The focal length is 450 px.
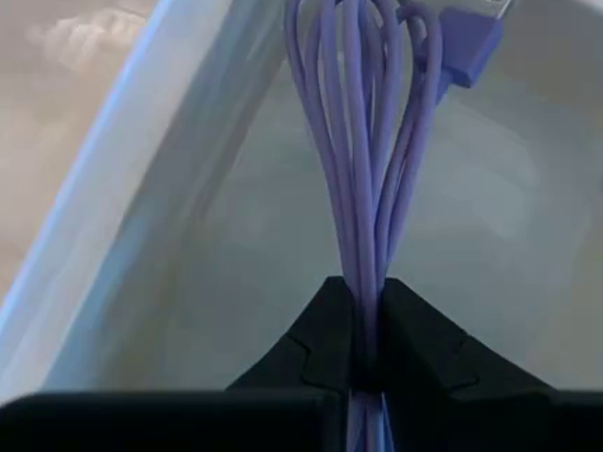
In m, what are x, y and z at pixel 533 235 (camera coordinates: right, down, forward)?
(0.081, 0.003, 0.154)

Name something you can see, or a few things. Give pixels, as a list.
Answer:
- purple USB cable [358,125]

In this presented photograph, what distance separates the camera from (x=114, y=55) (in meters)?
0.160

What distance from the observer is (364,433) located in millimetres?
93

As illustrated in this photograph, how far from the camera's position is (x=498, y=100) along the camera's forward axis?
0.498 ft

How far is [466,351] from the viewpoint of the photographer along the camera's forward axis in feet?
0.225

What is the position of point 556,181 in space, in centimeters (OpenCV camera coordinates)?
(8.8, -1.5, 15.2)

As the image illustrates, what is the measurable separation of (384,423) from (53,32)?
0.163 meters

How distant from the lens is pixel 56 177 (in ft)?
0.535

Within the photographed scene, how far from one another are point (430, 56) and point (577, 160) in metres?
0.081

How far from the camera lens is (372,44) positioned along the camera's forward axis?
0.103 metres

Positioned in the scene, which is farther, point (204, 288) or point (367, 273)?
point (204, 288)

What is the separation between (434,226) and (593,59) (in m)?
0.080

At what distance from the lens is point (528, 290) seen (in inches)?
6.11

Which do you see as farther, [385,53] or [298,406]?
[385,53]

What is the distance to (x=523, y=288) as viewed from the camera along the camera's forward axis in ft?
0.509

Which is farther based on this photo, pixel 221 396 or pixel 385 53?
pixel 385 53

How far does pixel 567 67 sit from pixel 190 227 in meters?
0.140
